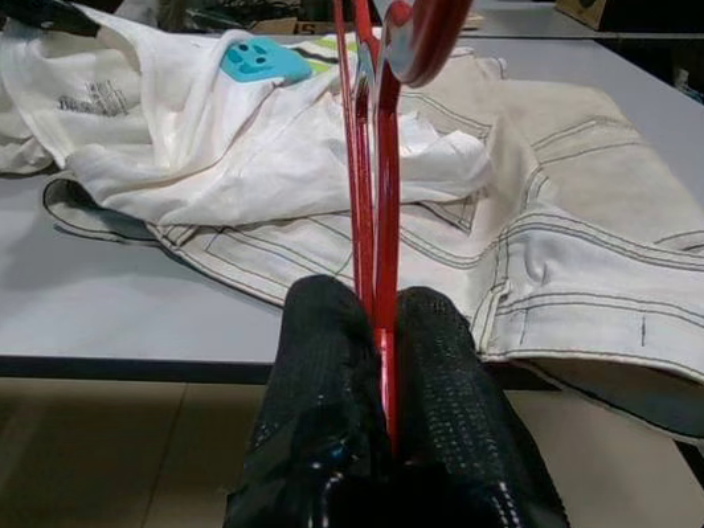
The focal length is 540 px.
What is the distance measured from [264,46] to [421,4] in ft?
1.391

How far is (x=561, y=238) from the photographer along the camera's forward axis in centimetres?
27.2

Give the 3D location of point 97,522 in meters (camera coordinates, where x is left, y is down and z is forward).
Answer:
(0.420, 0.425, 0.865)

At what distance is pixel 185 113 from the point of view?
35.3 centimetres

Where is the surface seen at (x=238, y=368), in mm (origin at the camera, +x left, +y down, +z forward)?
(56, 52, 263)

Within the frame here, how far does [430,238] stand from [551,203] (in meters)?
0.074

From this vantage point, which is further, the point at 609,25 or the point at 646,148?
the point at 609,25

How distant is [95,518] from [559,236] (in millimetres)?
908

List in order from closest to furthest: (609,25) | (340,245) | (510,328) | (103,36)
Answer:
(510,328)
(340,245)
(103,36)
(609,25)

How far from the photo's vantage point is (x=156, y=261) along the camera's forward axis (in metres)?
0.326

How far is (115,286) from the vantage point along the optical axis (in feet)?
0.999

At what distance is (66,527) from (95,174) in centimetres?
80.7

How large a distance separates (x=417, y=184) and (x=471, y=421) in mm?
297

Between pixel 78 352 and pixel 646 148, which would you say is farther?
pixel 646 148

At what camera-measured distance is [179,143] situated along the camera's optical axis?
339mm

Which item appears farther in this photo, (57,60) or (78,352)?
(57,60)

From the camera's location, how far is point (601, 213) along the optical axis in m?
0.327

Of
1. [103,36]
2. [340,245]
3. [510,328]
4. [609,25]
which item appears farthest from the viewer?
[609,25]

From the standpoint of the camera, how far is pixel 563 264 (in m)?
0.265

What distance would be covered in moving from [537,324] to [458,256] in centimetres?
9.9

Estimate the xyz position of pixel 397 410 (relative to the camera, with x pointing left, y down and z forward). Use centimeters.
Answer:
(-0.6, 1.9, 7.0)

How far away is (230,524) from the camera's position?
0.203 feet

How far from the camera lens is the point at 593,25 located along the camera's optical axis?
2.816ft
